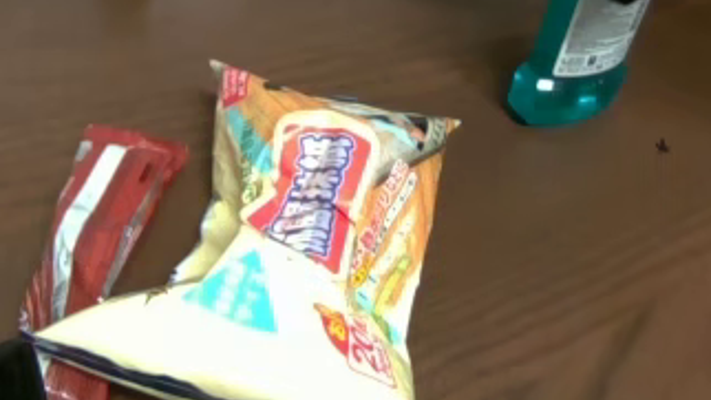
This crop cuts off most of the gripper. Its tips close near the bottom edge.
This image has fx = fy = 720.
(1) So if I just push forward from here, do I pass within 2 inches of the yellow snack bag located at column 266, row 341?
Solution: No
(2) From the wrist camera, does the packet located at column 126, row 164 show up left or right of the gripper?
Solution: Left
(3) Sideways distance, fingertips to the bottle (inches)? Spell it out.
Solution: Right by four inches
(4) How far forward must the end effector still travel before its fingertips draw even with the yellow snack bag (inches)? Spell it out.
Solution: Four inches
